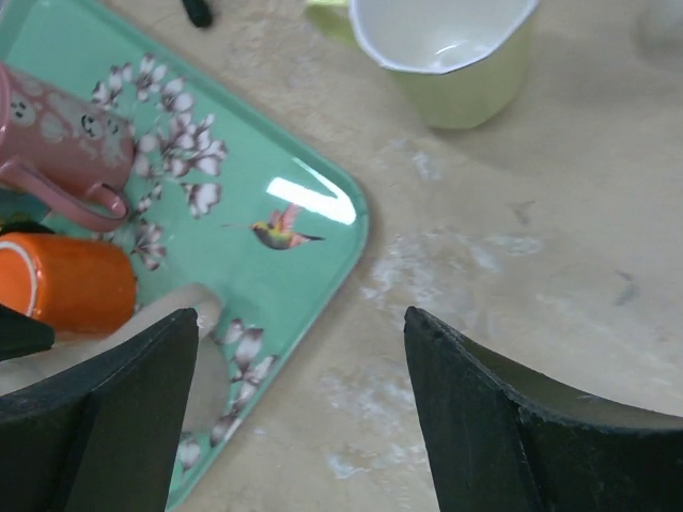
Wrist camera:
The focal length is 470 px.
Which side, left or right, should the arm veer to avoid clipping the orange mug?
right
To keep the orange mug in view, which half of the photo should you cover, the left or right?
right
